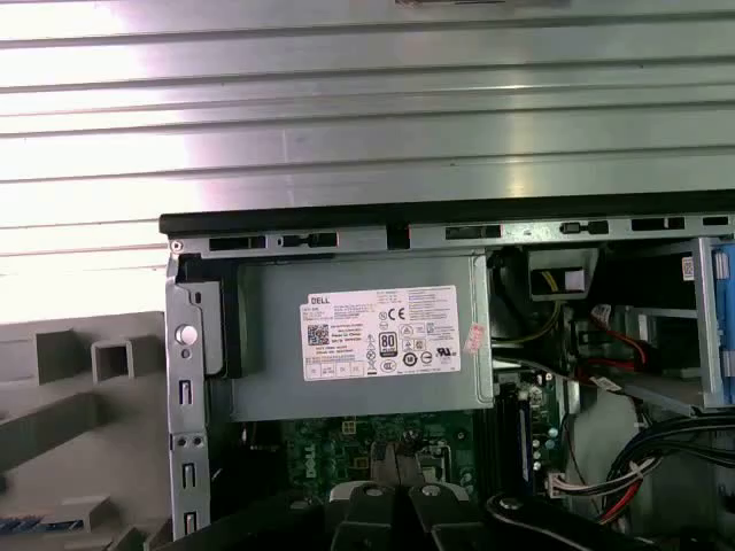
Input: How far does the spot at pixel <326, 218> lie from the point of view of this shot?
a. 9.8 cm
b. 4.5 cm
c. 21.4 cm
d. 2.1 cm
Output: c
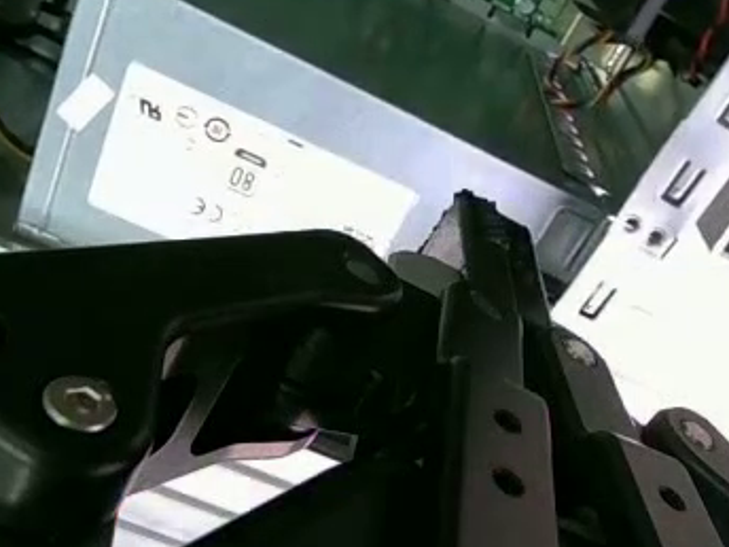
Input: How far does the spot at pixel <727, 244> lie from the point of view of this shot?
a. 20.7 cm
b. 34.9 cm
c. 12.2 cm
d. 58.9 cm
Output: b
